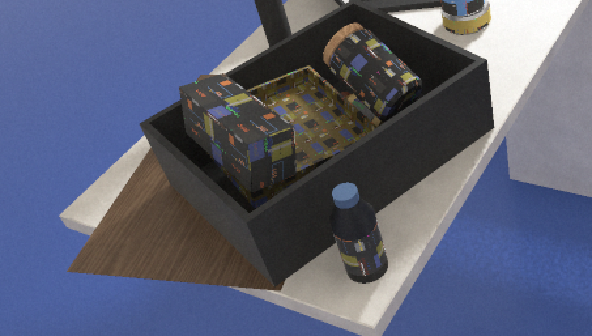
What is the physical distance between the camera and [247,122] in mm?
967

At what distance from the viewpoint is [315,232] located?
3.146 feet

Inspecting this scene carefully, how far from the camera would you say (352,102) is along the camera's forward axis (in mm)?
1117

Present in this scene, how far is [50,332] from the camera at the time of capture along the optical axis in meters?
2.27

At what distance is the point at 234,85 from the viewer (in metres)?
1.05

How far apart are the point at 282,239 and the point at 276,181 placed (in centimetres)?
8.7

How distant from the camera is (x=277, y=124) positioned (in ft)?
3.15

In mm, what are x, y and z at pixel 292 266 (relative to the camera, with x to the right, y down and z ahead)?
(-5, 126, 962)

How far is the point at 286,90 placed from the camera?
116.5 centimetres

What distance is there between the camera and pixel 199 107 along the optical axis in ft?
3.33

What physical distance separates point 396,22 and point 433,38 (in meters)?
0.08

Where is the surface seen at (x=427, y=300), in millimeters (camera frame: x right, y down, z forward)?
(355, 356, 1980)
